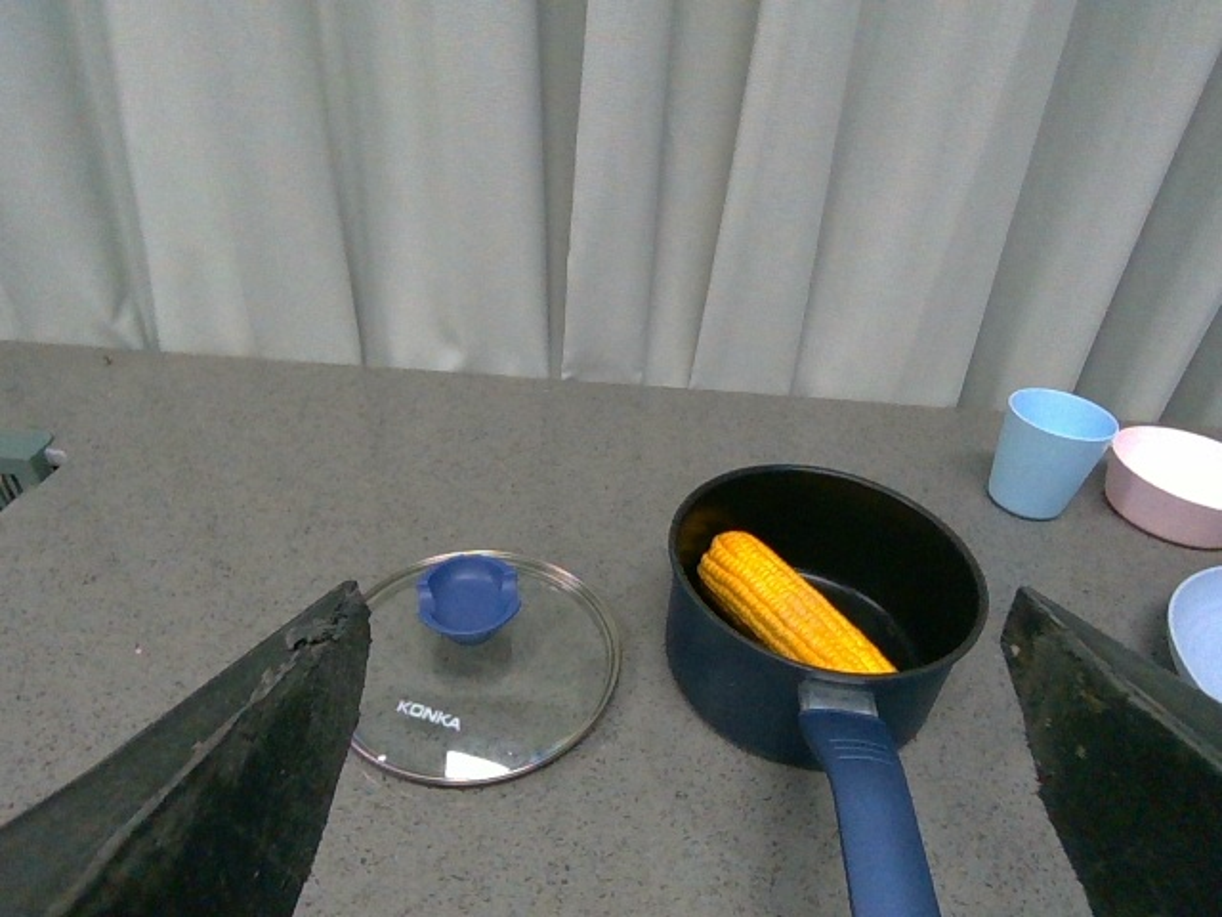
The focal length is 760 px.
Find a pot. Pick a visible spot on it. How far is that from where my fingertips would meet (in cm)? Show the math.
Where the fingertips would meet: at (687, 609), depth ≈ 10.2 cm
Pot: at (736, 679), depth ≈ 37.6 cm
Forward = object depth - fingertip depth = 37.6 - 10.2 = 27.4 cm
Right of the fingertips ≈ 5.2 cm
Down from the fingertips ≈ 8.5 cm
Straight-line distance = √(forward² + right² + down²) = √(27.4² + 5.2² + 8.5²) = 29.2 cm
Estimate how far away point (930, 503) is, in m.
0.61
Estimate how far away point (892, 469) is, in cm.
64.6
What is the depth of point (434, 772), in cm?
37.8
